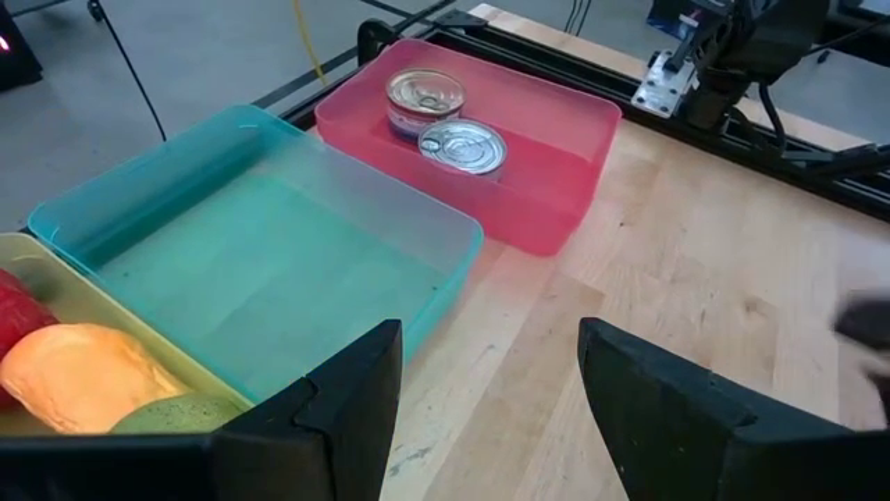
With respect to the fingers, the can at <427, 96> is located on the left.
The side-to-side move that centers the gripper on the yellow tray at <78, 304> is twenty-four centimetres left.
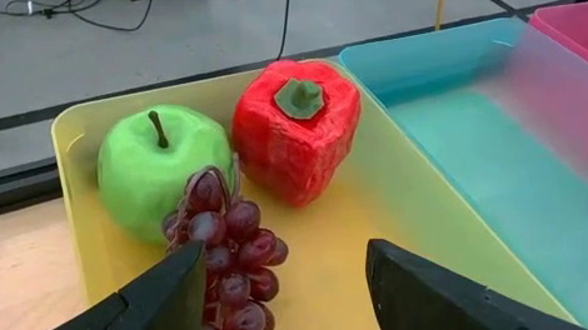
With respect to the fingers, the red pepper is located on the right.
The side-to-side move that centers the gripper on the green apple is five centimetres left.
